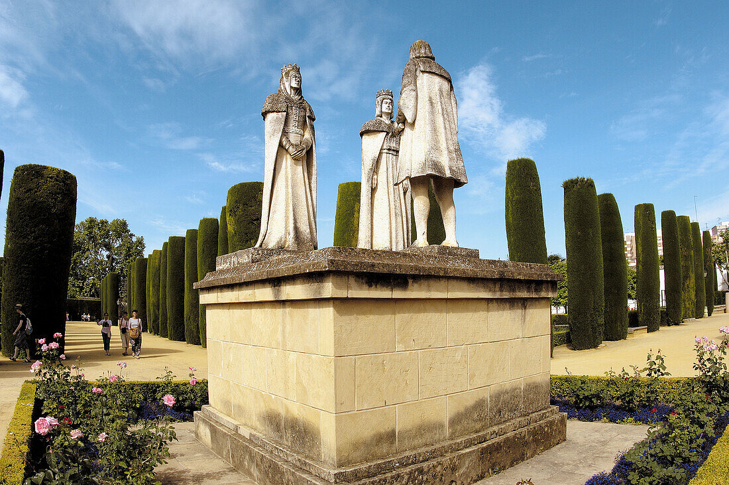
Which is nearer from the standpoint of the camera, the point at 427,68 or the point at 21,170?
the point at 427,68

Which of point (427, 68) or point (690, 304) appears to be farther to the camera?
point (690, 304)

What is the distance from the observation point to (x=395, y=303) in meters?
3.98

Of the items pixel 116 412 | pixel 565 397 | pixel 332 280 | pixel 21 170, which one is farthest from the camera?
pixel 21 170

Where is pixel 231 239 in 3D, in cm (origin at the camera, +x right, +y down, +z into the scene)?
(-434, -9, 1535)

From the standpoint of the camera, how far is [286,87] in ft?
20.5

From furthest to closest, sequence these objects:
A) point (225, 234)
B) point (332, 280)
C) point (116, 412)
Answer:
point (225, 234) > point (116, 412) > point (332, 280)

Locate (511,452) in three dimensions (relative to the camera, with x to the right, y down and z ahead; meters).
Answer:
(1.49, 2.11, 4.74)

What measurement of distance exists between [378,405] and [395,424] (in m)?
0.26

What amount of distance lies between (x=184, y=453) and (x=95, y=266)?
57.6 metres

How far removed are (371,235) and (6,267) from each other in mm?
11763

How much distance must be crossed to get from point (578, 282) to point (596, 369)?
647 centimetres

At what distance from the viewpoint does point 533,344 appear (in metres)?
5.52

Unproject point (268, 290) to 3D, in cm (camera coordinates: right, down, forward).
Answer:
(-91, 46, 445)

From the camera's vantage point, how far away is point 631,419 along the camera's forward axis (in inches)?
257

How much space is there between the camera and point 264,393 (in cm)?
454

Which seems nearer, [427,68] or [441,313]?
[441,313]

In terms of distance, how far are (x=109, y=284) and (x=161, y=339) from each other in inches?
587

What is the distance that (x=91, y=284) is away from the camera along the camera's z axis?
181 ft

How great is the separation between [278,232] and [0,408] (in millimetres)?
4796

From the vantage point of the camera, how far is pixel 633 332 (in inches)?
834

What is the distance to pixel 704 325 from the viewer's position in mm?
22062

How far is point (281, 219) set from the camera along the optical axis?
599 centimetres
